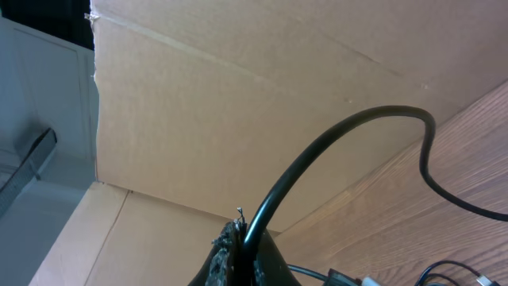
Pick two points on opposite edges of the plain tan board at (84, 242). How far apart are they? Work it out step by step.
True span ≈ 15.7 cm
Opposite edges: (63, 229), (99, 251)
Apparent span = √((99 - 63)² + (251 - 229)²) = 42 px
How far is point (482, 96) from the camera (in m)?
0.519
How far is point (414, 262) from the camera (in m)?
0.546
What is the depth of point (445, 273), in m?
0.486
